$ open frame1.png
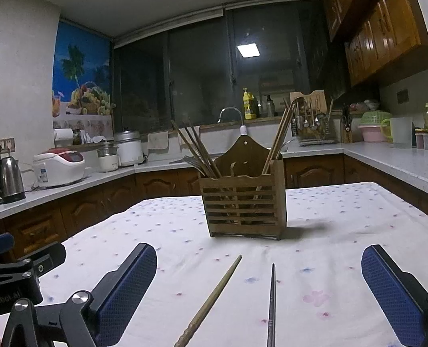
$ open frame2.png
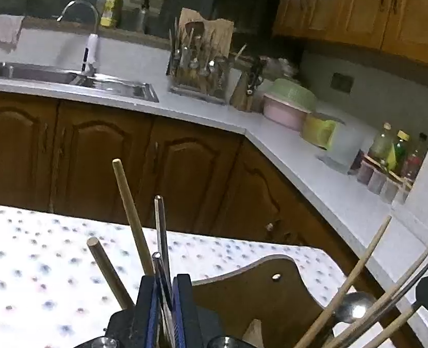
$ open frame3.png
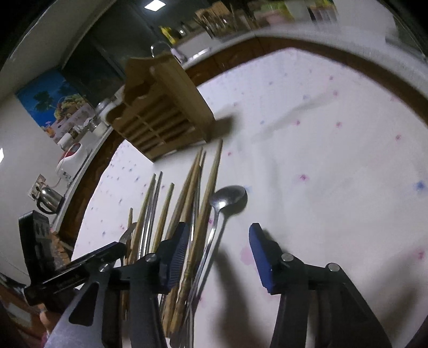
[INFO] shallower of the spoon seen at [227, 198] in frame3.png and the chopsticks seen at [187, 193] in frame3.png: the spoon
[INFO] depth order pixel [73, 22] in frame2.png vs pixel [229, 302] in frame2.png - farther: pixel [73, 22] in frame2.png
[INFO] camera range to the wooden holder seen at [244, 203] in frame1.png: 42.2 cm
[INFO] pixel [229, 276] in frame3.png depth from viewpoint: 11.5 cm
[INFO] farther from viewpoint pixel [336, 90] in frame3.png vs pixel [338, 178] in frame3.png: pixel [336, 90] in frame3.png
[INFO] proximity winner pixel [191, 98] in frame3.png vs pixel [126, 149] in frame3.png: pixel [191, 98] in frame3.png
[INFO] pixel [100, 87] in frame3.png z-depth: 151.9 cm
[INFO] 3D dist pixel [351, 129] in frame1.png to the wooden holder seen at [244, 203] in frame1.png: 155.5 cm
